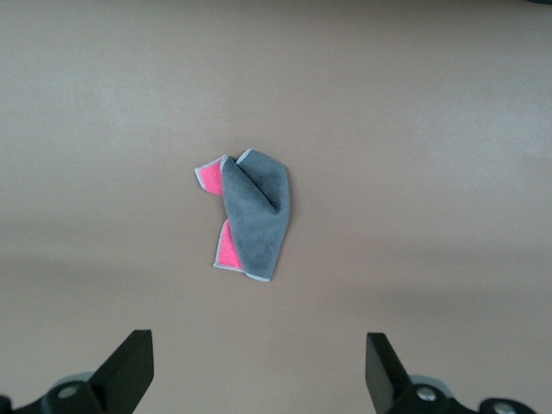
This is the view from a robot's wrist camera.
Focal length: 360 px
Quick one: depth of the towel seen at (249, 217)?
[A] 22.0 in
[B] 45.5 in
[C] 10.7 in
[D] 5.2 in
A

Quick one: depth of pixel (299, 361)?
[A] 24.2 in
[B] 12.3 in
[C] 47.6 in
A

Quick one: depth of pixel (176, 24)?
[A] 21.8 in
[B] 45.5 in
A

Quick one: depth of pixel (512, 156)?
[A] 5.9 in
[B] 3.1 in
[C] 21.9 in
[D] 11.4 in
C

Quick one: depth of pixel (23, 353)?
[A] 39.9 in
[B] 15.6 in
[C] 25.0 in
C

Quick one: depth of pixel (151, 178)?
[A] 23.1 in
[B] 11.4 in
[C] 16.2 in
[D] 32.9 in
A

